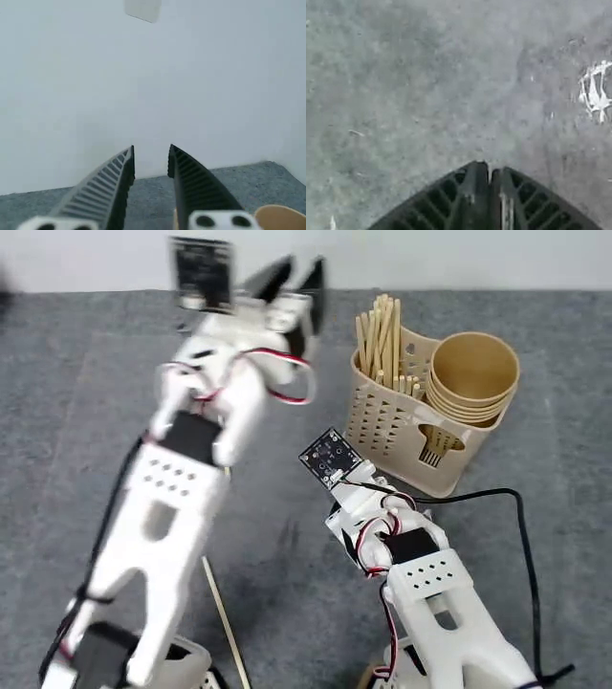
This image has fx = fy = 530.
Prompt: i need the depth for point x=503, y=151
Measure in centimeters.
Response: About 17.6 cm.

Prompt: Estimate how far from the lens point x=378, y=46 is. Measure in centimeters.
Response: About 17.5 cm.

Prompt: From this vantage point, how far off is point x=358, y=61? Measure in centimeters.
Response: About 17.4 cm.

